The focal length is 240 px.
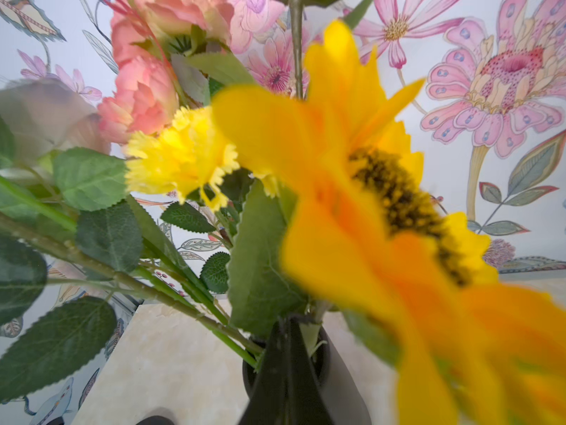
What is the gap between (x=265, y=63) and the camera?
0.246 meters

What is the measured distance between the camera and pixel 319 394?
62mm

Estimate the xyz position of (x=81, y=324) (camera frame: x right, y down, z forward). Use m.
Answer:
(-0.094, 0.049, 0.113)

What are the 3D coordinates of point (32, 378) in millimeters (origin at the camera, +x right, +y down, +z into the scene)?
(-109, 68, 106)

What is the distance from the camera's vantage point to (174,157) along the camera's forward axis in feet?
0.297

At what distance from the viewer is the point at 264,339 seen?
0.092m

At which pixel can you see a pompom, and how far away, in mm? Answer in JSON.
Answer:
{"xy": [183, 159], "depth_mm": 90}

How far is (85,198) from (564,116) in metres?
0.424

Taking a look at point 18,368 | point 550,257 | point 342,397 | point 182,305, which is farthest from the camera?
point 550,257

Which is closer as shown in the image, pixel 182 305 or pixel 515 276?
pixel 182 305

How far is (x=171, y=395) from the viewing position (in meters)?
0.403

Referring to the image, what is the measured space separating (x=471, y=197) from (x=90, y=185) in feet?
1.302

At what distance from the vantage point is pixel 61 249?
0.379 ft

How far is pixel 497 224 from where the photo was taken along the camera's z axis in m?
0.332

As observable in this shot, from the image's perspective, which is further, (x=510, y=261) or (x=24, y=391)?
(x=510, y=261)

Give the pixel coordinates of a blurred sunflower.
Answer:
(394, 199)

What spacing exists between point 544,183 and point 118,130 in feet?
1.453

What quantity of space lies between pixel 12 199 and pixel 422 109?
0.330 metres

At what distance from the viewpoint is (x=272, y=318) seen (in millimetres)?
90
